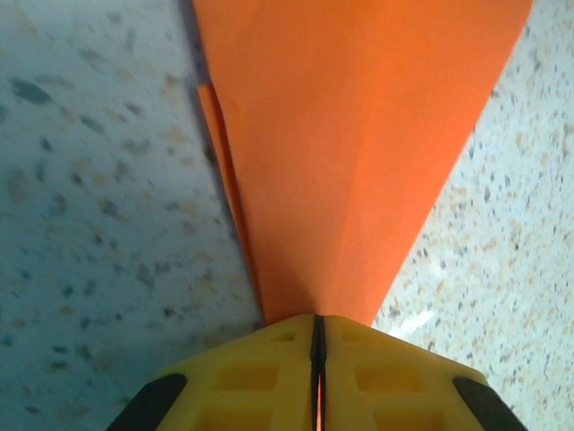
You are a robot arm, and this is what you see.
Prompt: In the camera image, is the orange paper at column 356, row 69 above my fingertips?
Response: yes

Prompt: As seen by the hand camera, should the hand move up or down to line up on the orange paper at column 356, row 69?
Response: up

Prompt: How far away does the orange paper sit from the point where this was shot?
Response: 85 millimeters

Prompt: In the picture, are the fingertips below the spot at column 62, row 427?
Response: no

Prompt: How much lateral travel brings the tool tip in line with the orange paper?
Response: 8 millimeters right

